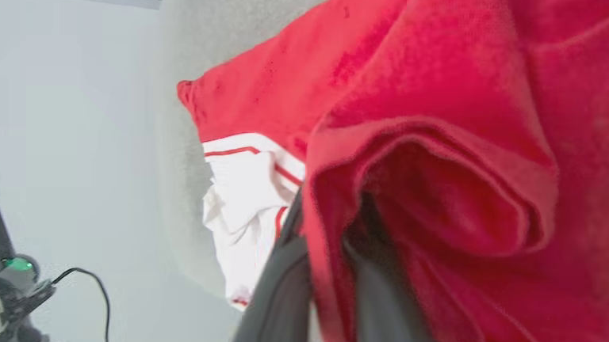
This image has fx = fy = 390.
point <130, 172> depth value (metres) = 0.88
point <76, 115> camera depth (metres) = 0.88
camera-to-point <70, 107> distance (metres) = 0.87
